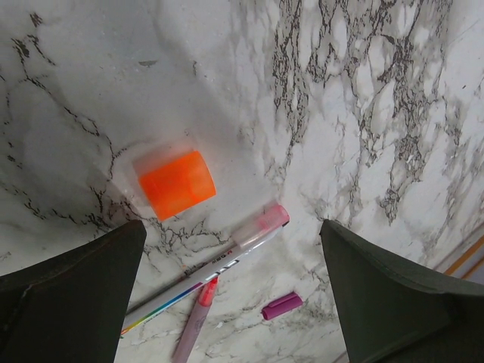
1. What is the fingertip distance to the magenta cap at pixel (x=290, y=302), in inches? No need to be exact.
The gap between the jaw tips and the magenta cap at pixel (x=290, y=302) is about 7in.
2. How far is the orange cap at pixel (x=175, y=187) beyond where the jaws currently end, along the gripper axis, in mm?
For the fingertips to be even with the orange cap at pixel (x=175, y=187), the arm must advance 7mm.
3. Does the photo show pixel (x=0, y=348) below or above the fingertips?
Pixel (x=0, y=348) appears below the fingertips in the photo.
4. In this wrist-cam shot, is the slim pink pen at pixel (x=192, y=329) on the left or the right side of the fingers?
Measured against the claw, the slim pink pen at pixel (x=192, y=329) lies left.
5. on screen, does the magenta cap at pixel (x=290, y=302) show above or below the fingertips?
The magenta cap at pixel (x=290, y=302) appears below the fingertips in the frame.
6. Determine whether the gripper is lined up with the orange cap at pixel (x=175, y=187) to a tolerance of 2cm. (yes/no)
no
